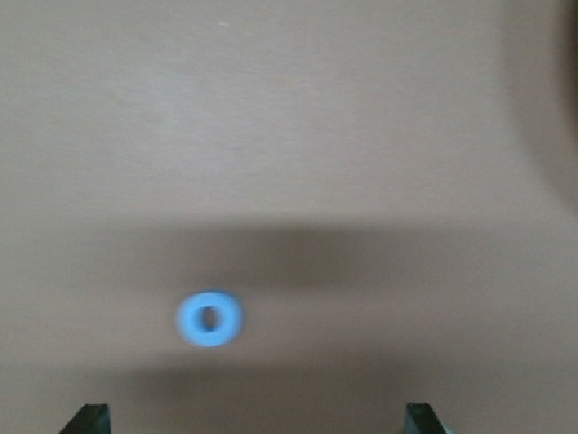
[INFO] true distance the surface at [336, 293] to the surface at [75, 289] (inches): 4.5
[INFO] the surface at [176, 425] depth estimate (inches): 8.9
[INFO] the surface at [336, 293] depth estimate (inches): 8.8
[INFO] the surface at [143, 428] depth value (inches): 8.8
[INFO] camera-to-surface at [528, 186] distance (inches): 8.9
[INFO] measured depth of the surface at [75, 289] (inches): 8.6
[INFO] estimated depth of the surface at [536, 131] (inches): 8.8
